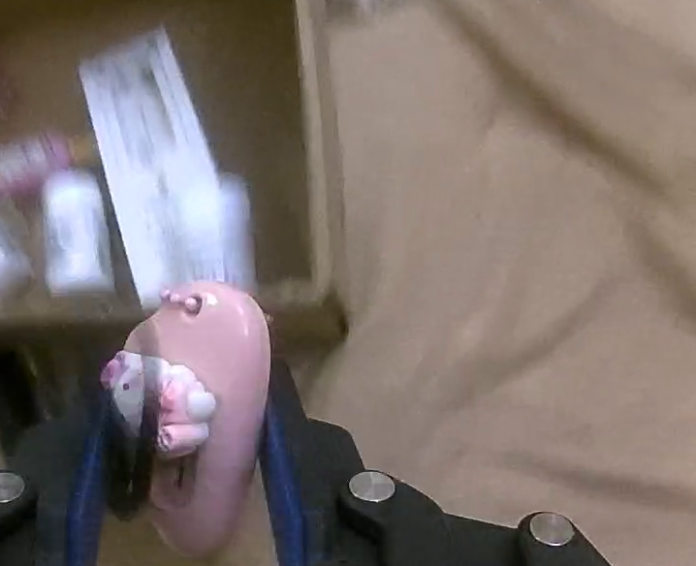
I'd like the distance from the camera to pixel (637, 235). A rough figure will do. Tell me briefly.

It's about 22 cm away.

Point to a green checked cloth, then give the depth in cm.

I can't spot any green checked cloth.

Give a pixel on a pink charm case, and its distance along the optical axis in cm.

(206, 415), 10 cm

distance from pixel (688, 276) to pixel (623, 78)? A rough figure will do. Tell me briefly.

Roughly 9 cm.

